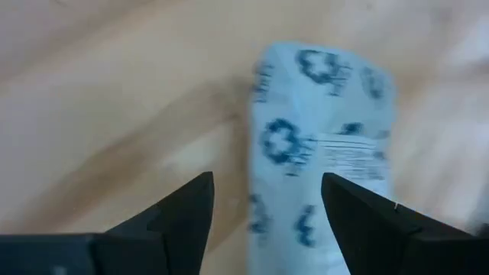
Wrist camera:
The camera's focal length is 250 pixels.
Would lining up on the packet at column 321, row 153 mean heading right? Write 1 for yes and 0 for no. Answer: 1
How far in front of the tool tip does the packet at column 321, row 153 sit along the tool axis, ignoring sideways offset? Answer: Approximately 0.034 m.
